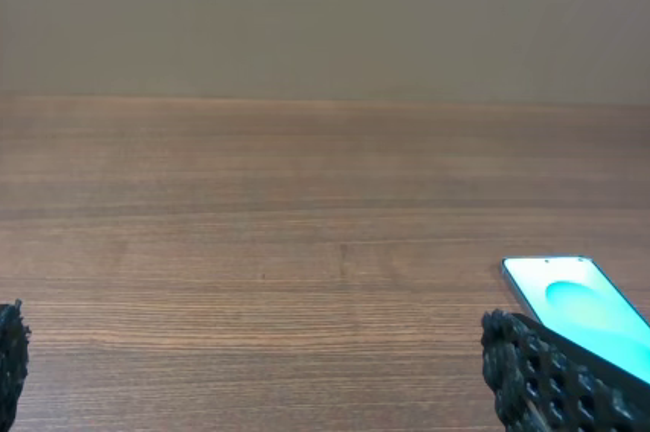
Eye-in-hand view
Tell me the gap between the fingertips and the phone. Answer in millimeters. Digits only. 329
